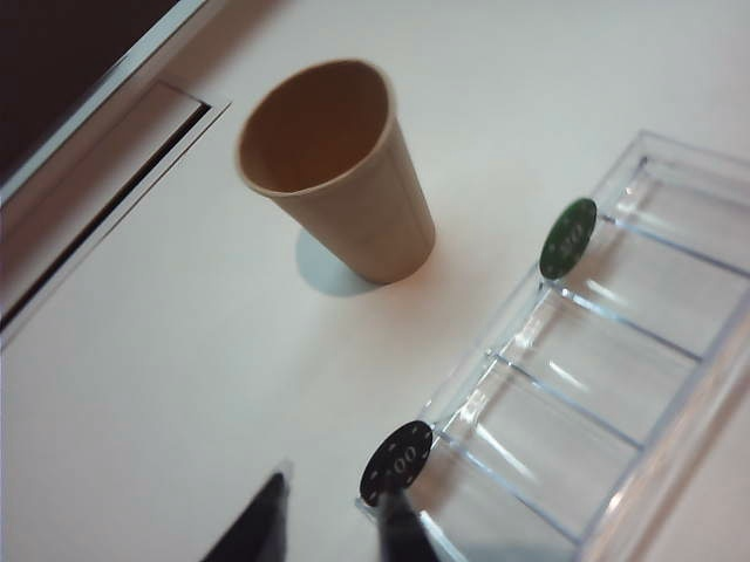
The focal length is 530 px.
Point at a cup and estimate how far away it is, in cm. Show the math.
Pixel: (321, 146)
Edge pixels: (298, 73), (359, 274)
Span in pixels = sqrt((359 - 298)^2 + (274 - 73)^2) = 210 px
True span: about 10.0 cm
Distance from the camera = focal length * true span / span in pixels = 530 * 10.0 / 210 = 25.2 cm
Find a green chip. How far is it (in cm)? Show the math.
Pixel: (566, 242)
Edge pixels: (548, 277), (588, 199)
Span in pixels = sqrt((588 - 548)^2 + (277 - 199)^2) = 88 px
True span: about 3.7 cm
Distance from the camera = focal length * true span / span in pixels = 530 * 3.7 / 88 = 22.3 cm
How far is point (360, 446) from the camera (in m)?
0.244
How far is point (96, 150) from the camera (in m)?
0.462
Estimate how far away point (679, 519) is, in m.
0.187
